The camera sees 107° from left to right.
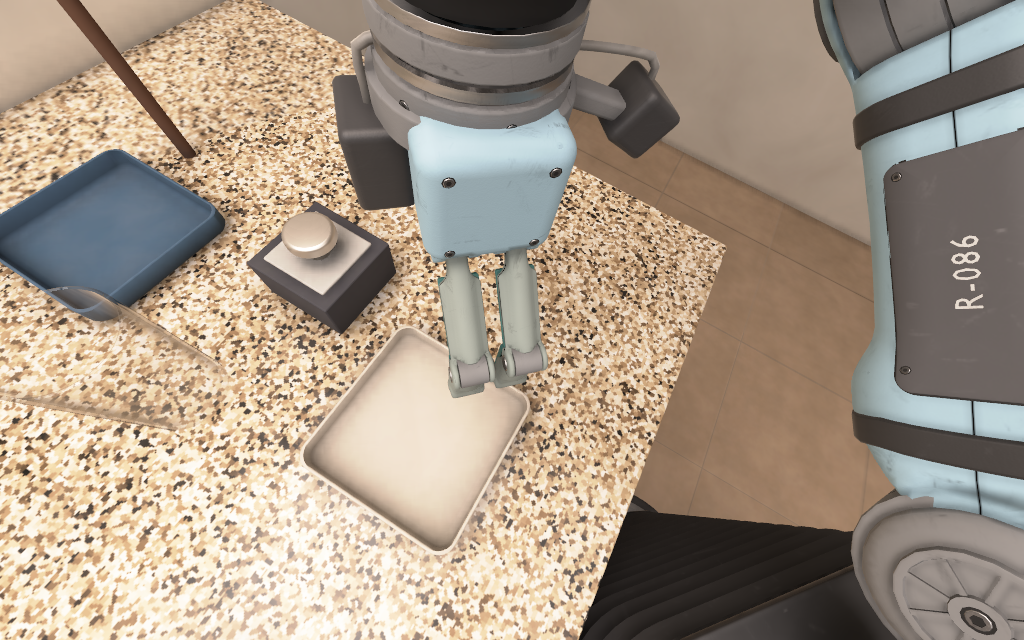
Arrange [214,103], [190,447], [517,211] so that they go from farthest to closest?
1. [214,103]
2. [190,447]
3. [517,211]

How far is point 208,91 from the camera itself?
1.626ft

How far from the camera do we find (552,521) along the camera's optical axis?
34.0 cm

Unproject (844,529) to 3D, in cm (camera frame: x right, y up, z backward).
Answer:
(111.2, -70.1, -126.9)

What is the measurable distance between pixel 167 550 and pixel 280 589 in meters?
0.093

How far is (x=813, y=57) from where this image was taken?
142.5 cm

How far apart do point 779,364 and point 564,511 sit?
153.6 centimetres

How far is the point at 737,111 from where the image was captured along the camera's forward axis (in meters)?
1.686

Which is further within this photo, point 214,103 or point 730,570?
point 214,103

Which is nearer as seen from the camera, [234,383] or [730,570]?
[234,383]

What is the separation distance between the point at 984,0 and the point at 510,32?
207mm

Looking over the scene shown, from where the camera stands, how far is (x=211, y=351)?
1.186ft

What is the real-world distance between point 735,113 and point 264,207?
1.966 metres

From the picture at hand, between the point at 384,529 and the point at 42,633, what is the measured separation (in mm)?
234

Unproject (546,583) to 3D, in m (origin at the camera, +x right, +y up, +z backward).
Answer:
(0.029, -0.222, -0.320)

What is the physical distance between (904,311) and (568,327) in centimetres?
27.1

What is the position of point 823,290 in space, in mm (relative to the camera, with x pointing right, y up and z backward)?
(1388, 131, -1689)

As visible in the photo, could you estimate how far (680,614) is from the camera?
1.183ft

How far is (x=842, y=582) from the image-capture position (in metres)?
0.340

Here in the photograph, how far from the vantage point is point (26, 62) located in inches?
17.21

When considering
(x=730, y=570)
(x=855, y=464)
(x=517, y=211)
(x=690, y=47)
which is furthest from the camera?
(x=690, y=47)

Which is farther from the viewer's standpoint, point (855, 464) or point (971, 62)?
point (855, 464)

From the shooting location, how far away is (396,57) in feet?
0.336
